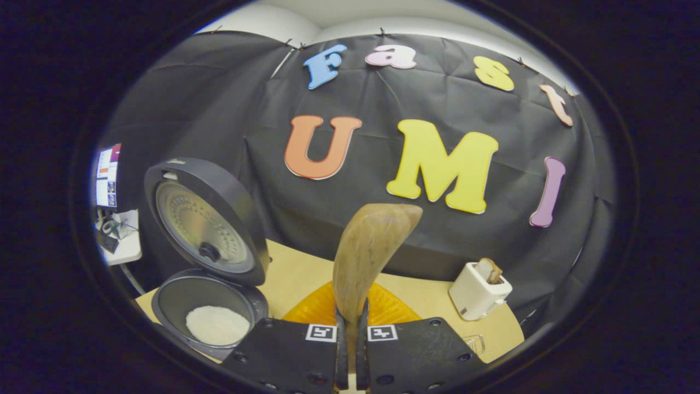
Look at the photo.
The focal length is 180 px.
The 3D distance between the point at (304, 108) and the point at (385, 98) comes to 385 mm.
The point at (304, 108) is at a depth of 706 mm.
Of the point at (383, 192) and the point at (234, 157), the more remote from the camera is the point at (234, 157).
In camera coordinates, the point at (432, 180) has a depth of 551 mm.
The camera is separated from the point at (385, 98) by 572 mm.
